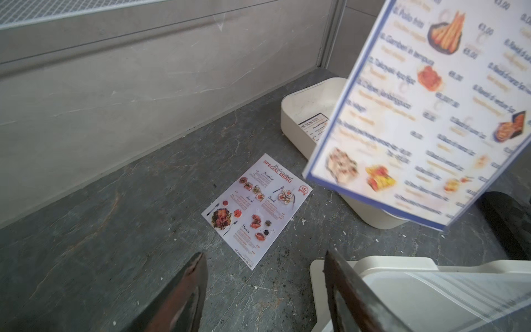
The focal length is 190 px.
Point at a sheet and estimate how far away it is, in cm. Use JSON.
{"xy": [255, 207], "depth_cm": 38.5}
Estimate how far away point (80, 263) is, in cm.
31.2
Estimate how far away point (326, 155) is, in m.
0.145
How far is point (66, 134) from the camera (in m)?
0.346
